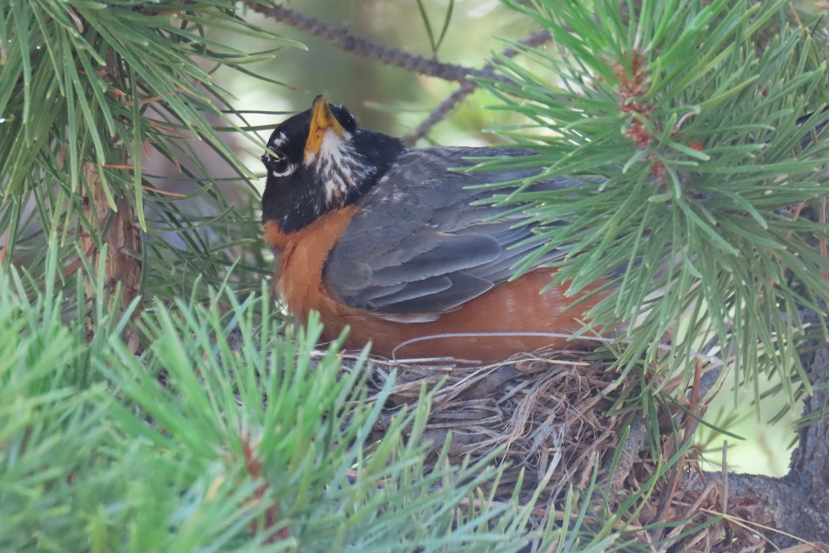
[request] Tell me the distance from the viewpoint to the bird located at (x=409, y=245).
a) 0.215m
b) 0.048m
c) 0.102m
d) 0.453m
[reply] d)
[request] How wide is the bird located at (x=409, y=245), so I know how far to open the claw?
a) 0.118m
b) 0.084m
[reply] b)
